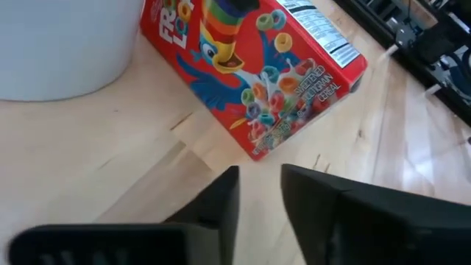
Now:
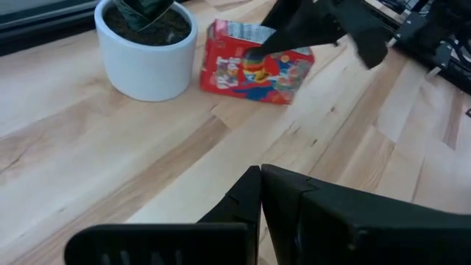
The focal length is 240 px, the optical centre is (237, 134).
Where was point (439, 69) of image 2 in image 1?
[439, 87]
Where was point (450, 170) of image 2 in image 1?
out of view
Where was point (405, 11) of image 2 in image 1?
[392, 19]
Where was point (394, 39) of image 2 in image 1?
[395, 46]
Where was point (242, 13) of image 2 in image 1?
out of view
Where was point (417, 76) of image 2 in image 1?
[418, 92]
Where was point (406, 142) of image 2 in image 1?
[441, 183]
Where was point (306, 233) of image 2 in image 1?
on the gripper
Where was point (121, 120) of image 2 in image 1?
out of view
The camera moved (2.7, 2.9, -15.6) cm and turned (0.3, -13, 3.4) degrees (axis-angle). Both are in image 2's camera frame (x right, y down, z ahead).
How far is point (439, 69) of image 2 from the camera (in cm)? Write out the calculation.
Match in image 1: (439, 87)
Lens distortion: small
Without the rotation = (439, 87) rotated by (-0.3, 13, -3.4) degrees = (552, 59)
Disparity in x = 552 - 439 = 113 px
Pixels from centre = 552 - 237 = 315 px
Depth = (focal length * move right - pixels from centre * move ahead) / disparity = (240 * 2.7 - 315 * (-15.6)) / 113 = (648 - (-4914)) / 113 = 5562 / 113 = 49.2 cm
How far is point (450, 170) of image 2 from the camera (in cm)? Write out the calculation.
Match in image 1: out of view, so can't triangulate
Depth by eye: about 35.2 cm
